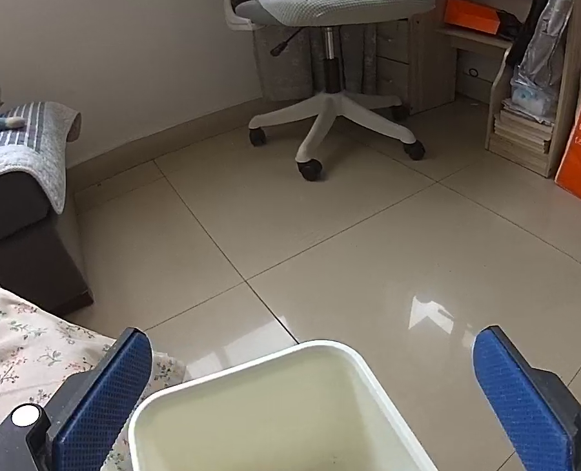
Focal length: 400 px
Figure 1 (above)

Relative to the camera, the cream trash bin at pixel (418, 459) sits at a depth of 25.4 centimetres.
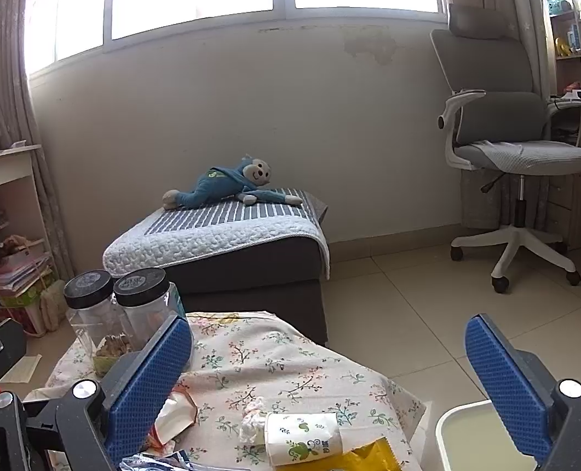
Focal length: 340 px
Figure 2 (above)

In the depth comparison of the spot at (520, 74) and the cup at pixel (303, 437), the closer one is the cup at pixel (303, 437).
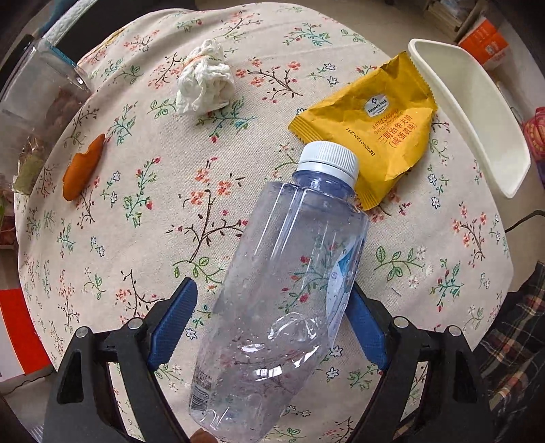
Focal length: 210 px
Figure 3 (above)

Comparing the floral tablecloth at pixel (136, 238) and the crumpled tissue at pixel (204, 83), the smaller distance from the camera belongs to the crumpled tissue.
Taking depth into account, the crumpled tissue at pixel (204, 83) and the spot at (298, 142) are 7.4 centimetres apart.
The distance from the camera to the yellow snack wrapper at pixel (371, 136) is 11.5 centimetres.
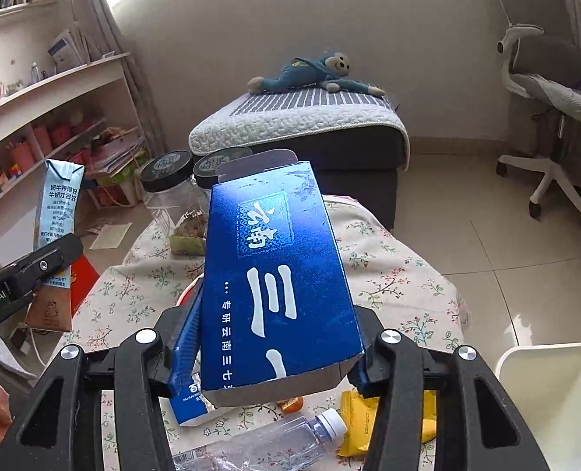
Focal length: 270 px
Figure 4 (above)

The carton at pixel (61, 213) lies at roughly 12.5 centimetres from the camera.
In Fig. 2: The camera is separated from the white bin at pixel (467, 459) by 33.5 centimetres.
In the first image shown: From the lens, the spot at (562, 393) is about 7.0 centimetres away.
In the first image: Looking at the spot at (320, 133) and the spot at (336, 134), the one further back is the spot at (336, 134).
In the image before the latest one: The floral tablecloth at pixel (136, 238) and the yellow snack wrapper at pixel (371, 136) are 17.7 centimetres apart.
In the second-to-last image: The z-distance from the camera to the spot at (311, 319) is 7.7 centimetres.
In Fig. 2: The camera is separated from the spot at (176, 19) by 113.5 centimetres.
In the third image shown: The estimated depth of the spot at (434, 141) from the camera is 12.0 centimetres.
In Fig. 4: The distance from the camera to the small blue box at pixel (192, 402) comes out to 24.2 centimetres.
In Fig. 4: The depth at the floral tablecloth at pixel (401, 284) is 35.2 centimetres.
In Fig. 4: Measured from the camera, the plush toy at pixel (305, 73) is 77.4 centimetres away.
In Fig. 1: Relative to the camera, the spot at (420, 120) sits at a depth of 132.5 centimetres.
